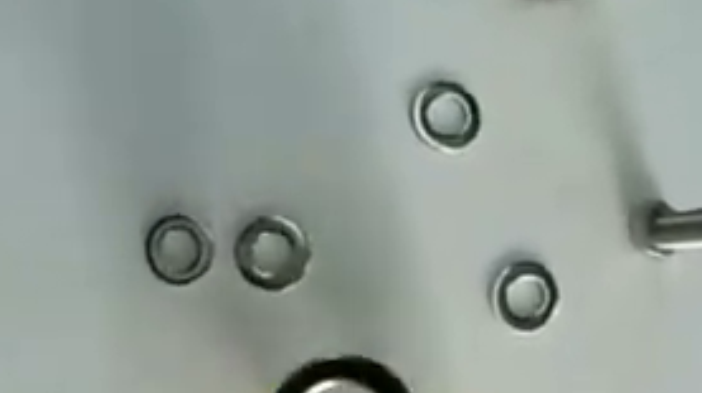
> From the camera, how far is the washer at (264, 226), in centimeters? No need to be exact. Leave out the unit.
14
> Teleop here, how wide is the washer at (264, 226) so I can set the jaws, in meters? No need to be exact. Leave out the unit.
0.02
